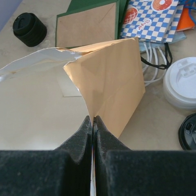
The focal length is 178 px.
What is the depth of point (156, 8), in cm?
40.0
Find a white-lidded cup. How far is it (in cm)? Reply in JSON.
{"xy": [190, 81], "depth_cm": 31.2}
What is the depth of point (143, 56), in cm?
41.4
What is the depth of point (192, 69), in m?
0.32
